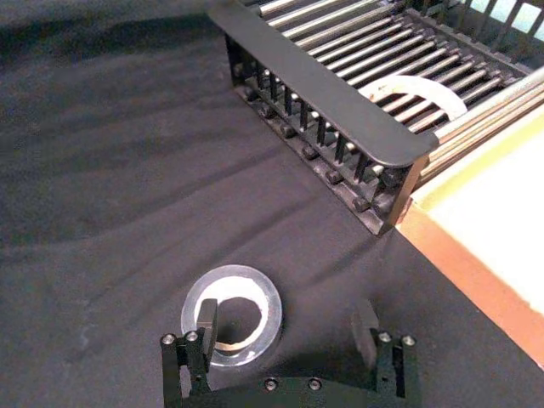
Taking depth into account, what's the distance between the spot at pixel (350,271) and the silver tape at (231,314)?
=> The distance of the spot at pixel (350,271) from the silver tape at (231,314) is about 8 cm.
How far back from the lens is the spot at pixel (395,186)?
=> The z-distance from the camera to the spot at pixel (395,186) is 20 cm.
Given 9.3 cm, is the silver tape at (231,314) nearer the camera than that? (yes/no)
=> no
